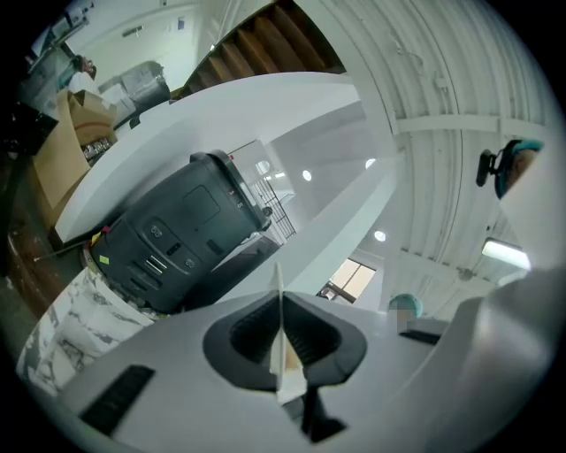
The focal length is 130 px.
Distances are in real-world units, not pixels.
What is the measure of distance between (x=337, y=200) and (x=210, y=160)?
783 millimetres

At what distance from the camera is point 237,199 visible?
0.656 metres

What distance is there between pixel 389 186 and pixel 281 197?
5414mm

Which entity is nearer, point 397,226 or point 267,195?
point 397,226

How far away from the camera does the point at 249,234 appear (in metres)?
0.796

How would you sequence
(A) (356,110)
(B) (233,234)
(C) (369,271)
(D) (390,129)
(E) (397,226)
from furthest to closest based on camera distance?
(C) (369,271), (A) (356,110), (E) (397,226), (D) (390,129), (B) (233,234)

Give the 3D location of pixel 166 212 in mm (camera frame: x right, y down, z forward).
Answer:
(-510, -58, 482)

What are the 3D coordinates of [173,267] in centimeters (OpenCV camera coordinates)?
(-54.3, 21.2, 54.8)

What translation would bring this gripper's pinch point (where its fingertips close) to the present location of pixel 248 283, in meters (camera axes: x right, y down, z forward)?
(-0.177, 0.238, 0.518)

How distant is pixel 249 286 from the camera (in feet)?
1.985

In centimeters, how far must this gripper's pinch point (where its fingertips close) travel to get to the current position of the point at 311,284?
52.8

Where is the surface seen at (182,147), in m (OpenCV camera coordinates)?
(-0.546, -0.434, 0.572)

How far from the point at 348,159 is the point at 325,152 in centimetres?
85.7

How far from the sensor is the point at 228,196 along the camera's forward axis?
62.7cm

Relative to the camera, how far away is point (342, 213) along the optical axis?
70.5 cm

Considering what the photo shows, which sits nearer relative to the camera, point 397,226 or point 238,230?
point 238,230

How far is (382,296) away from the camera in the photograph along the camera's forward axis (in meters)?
2.505

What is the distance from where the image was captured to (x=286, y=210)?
618.3cm

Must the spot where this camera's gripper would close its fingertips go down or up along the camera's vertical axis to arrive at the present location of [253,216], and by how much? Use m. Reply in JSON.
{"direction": "up", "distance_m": 0.105}

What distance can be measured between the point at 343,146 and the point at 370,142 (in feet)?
2.819

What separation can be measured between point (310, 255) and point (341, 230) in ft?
0.635

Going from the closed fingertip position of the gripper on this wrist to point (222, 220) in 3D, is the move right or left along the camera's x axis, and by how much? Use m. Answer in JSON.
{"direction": "left", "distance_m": 0.309}

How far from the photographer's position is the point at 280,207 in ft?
20.059

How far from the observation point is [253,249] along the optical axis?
1.038 metres

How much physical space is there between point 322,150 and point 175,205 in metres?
4.846

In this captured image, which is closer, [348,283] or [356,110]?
[356,110]

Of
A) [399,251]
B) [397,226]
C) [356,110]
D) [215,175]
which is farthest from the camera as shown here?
[356,110]
